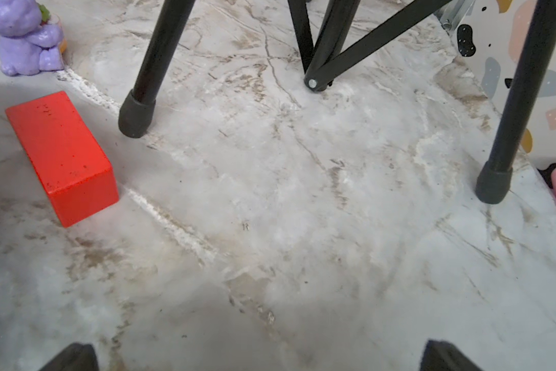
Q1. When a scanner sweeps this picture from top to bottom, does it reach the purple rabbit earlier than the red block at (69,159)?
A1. yes

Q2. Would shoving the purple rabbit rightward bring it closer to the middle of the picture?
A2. yes

